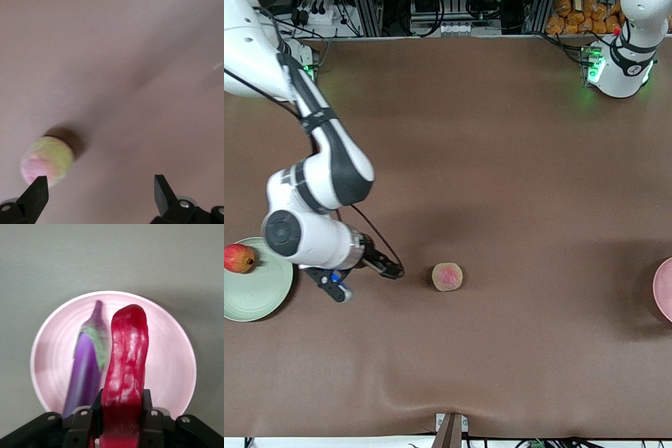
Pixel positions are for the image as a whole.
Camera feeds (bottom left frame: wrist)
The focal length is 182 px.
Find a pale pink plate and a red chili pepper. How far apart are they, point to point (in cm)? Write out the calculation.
Pale pink plate: at (171, 363), depth ≈ 23.0 cm
Red chili pepper: at (125, 363), depth ≈ 11.9 cm
Difference across the image ≈ 5.4 cm
Depth difference = 23.0 − 11.9 = 11.1 cm
Straight-line distance = √(difference across the image² + depth difference²) = √(5.4² + 11.1²) = 12.3 cm
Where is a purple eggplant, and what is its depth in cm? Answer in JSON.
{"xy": [86, 373], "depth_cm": 20.3}
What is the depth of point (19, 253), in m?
0.221
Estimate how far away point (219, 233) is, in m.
0.203
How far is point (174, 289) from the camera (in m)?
0.218
